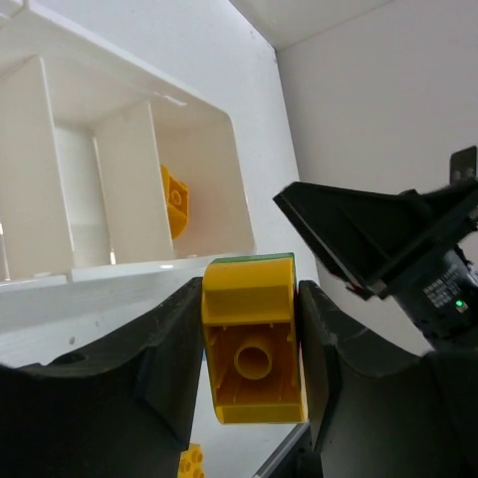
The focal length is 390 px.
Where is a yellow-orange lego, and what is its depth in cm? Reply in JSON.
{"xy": [248, 291], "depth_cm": 12.8}
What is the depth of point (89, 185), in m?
0.312
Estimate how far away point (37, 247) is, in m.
0.227
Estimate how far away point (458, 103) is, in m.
0.721
